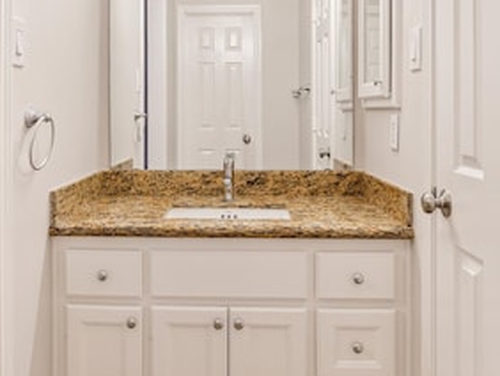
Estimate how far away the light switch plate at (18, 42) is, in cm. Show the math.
Opposite edges: (18, 17), (18, 68)
Real size ≈ 13.1 cm
Size in the image = 68 − 17 = 51 px
Focal length ≈ 620 px
Distance from the camera = focal length × real size ÷ size in the image = 620 × 13.1 ÷ 51 = 159.3 cm
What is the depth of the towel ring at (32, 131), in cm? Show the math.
Opposite edges: (34, 111), (40, 170)
Real size ≈ 16.1 cm
Size in the image = √((40 − 34)² + (170 − 111)²) = 59 px
Distance from the camera = focal length × real size ÷ size in the image = 620 × 16.1 ÷ 59 = 169.2 cm
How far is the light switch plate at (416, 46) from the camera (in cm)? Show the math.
Opposite edges: (415, 26), (415, 72)
Real size ≈ 12.7 cm
Size in the image = 72 − 26 = 46 px
Distance from the camera = focal length × real size ÷ size in the image = 620 × 12.7 ÷ 46 = 171.2 cm
